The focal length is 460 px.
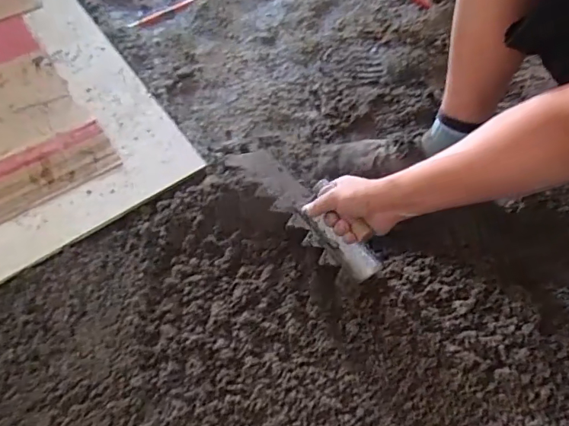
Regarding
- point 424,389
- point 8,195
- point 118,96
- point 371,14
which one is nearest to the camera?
point 424,389

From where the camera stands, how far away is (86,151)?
0.74m

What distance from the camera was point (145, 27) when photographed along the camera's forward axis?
0.99 m

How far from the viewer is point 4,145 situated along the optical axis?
0.76 m

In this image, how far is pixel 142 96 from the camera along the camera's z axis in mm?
827

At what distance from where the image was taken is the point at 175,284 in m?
0.66

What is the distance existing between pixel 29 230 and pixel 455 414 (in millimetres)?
642

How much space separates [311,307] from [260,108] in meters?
0.42

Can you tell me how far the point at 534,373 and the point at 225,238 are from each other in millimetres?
461

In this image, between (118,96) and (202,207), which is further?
(118,96)

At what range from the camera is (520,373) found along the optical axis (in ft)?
1.89

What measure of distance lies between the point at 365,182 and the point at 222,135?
1.164 feet

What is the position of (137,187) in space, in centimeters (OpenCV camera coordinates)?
(-22.9, -4.0, 72.6)

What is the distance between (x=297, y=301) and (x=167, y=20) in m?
0.70

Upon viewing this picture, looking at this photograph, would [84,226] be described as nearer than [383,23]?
Yes

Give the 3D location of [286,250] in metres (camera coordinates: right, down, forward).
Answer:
(0.003, 0.055, 0.671)

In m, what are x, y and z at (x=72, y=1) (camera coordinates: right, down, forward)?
(-0.438, -0.440, 0.971)

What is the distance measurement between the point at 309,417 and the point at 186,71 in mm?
685

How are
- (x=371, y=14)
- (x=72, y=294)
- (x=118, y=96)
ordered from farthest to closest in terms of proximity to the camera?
(x=371, y=14)
(x=118, y=96)
(x=72, y=294)

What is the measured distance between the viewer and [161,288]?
652mm

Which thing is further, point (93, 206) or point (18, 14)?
point (18, 14)

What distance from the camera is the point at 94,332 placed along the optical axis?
0.62 metres

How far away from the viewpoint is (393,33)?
0.96 m
